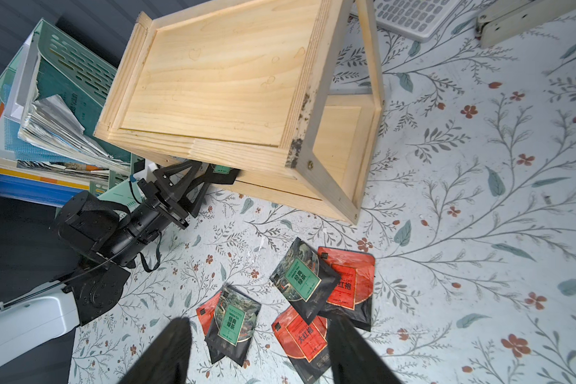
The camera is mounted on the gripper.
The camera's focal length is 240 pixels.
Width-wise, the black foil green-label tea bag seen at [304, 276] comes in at 0.085 m.
